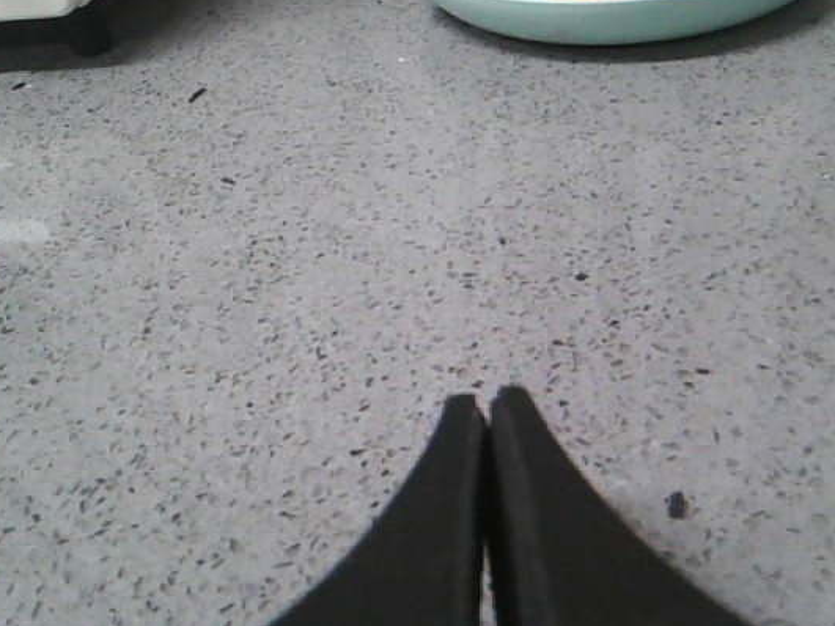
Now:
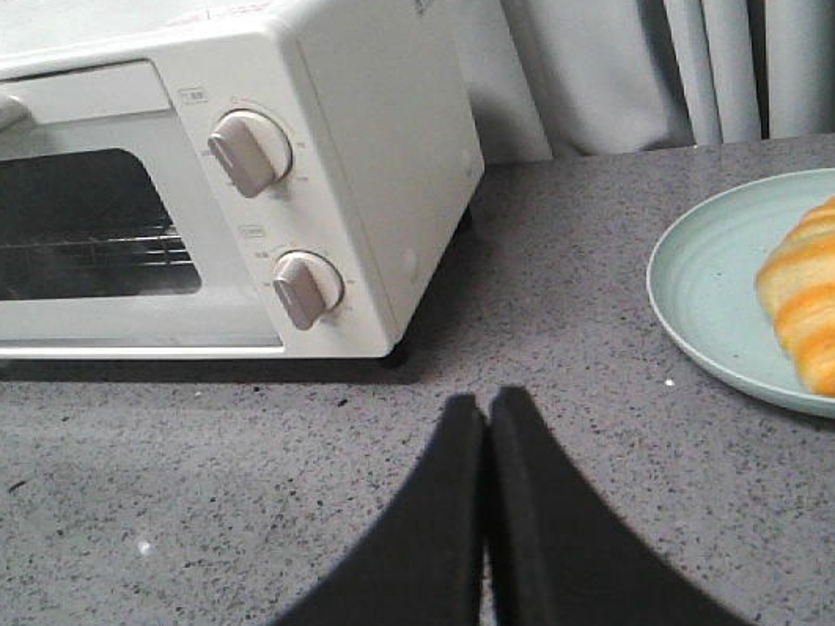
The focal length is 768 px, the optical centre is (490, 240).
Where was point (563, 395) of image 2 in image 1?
[298, 61]
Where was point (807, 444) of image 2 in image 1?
[561, 73]
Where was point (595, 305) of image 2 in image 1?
out of view
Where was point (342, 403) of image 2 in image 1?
[18, 86]
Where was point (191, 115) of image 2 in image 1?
out of view
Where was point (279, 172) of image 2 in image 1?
out of view
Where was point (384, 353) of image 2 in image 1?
[62, 9]
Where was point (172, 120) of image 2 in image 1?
out of view
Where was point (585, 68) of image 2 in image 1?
out of view
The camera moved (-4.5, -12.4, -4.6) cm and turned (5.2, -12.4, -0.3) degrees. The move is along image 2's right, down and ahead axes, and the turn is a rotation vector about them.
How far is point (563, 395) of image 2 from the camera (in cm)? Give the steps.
In image 1: (298, 61)
Lens distortion: small
Corrected for the turn = (298, 61) rotated by (-5.2, 12.4, 0.3) degrees = (471, 137)
Parallax in y = 137 - 395 = -258 px
Pixels from centre = 137 - 240 = -103 px
Depth = (focal length · move down - pixels from centre · move ahead) / parallax = (768 · (-12.4) - (-103) · (-4.6)) / (-258) = (-9523.2 - 473.8) / (-258) = -9997 / (-258) = 38.7 cm
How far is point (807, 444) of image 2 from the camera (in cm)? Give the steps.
In image 1: (561, 73)
Lens distortion: small
Corrected for the turn = (561, 73) rotated by (-5.2, 12.4, 0.3) degrees = (733, 140)
Parallax in y = 140 - 444 = -304 px
Pixels from centre = 140 - 240 = -100 px
Depth = (focal length · move down - pixels from centre · move ahead) / parallax = (768 · (-12.4) - (-100) · (-4.6)) / (-304) = (-9523.2 - 460) / (-304) = -9983.2 / (-304) = 32.8 cm
